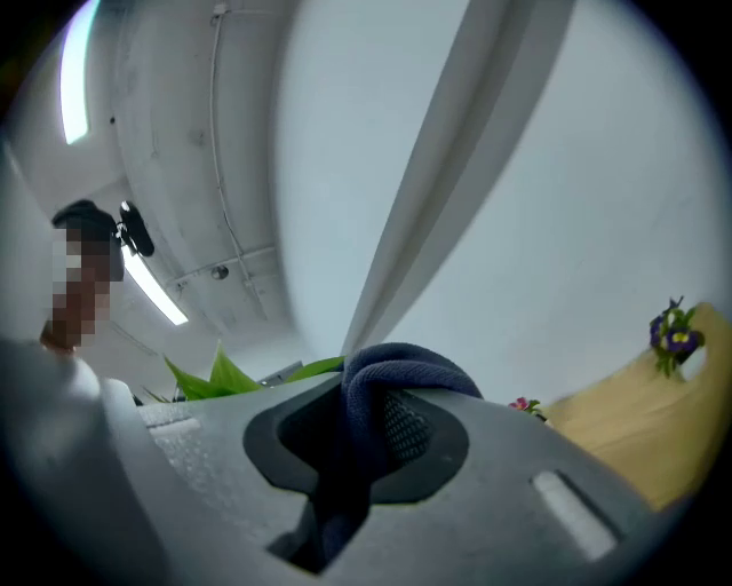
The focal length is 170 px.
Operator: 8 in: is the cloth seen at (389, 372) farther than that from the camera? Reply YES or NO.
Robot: NO.
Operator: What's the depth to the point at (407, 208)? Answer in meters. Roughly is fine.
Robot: Around 0.46 m.
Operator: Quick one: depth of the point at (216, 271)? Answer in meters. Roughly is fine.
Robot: Around 1.52 m.
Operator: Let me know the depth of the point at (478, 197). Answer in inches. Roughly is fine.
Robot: Around 15 in.
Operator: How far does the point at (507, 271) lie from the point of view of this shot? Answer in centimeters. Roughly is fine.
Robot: Around 38 cm.
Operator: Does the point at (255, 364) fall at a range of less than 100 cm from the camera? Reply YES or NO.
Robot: NO.
